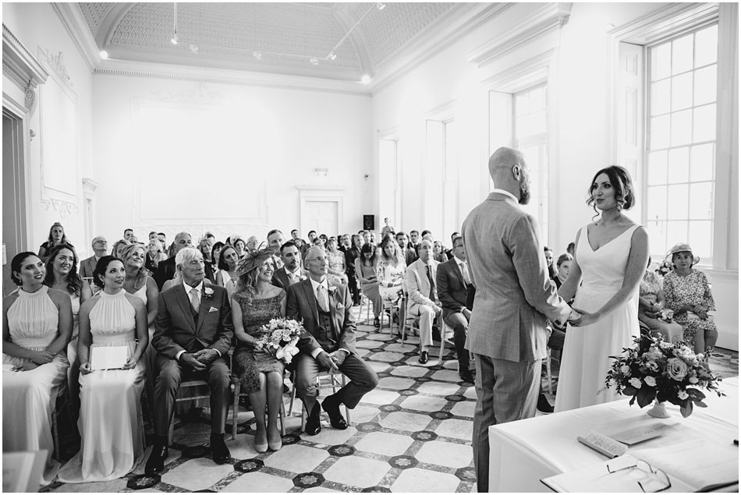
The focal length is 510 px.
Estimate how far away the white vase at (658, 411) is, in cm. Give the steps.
Edge pixels: (648, 414), (670, 414)
Real size ≈ 9.4 cm
Size in the image = 670 − 648 = 22 px
Depth = focal length × real size / size in the image = 510 × 9.4 / 22 = 217.9 cm
